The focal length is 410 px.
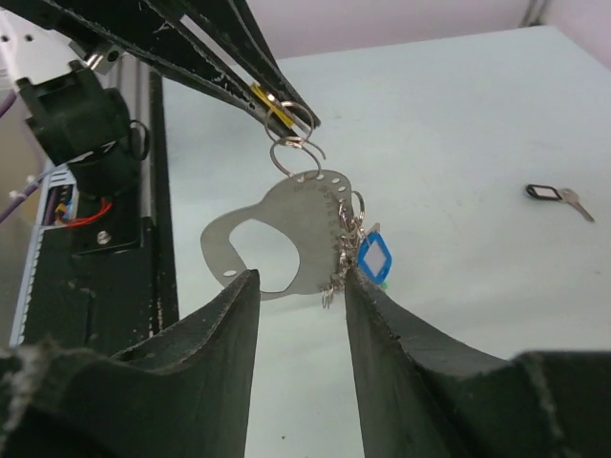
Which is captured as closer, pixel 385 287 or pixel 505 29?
pixel 385 287

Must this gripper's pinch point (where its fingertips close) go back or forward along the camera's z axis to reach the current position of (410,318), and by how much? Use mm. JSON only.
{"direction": "back", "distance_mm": 53}

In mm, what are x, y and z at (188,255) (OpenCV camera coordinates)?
(-126, 28, 441)

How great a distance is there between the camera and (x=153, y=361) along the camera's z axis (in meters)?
0.07

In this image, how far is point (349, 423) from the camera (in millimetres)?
338

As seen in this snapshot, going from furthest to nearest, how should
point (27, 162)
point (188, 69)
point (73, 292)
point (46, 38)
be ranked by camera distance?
1. point (27, 162)
2. point (73, 292)
3. point (46, 38)
4. point (188, 69)

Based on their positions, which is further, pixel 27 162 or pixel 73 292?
pixel 27 162

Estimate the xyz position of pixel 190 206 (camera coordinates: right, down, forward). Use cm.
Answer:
(-13.6, -2.6, 48.3)

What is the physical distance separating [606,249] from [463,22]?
0.53 m

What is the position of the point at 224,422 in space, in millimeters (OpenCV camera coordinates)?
(-16, 39, 81)

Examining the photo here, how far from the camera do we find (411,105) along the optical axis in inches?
23.68

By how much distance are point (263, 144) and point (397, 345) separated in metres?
0.49

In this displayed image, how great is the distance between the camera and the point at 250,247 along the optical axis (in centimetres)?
44.6

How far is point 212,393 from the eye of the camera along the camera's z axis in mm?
71

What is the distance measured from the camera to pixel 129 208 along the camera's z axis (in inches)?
18.41

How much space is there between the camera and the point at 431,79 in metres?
0.64

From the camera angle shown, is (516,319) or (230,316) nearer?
(230,316)

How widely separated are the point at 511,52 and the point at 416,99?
0.23 meters

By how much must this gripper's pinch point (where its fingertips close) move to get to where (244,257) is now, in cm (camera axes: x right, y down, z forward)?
(-6.4, 1.2, 29.0)

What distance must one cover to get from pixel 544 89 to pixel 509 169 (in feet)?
0.68

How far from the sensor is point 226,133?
0.56 m

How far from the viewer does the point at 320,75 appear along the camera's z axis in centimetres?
64.8

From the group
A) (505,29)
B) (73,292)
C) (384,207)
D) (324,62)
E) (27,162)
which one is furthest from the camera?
(505,29)

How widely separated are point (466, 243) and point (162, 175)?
37.3 centimetres

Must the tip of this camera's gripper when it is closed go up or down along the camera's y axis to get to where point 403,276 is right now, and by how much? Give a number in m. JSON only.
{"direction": "down", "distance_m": 0.031}

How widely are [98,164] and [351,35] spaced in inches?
20.49

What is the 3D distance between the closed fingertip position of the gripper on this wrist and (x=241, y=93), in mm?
71
